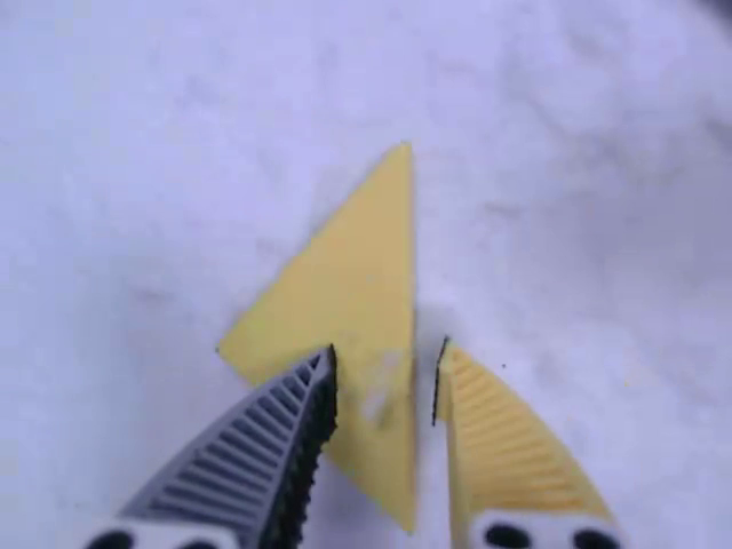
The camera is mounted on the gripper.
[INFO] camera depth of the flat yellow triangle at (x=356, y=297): 12.2 cm
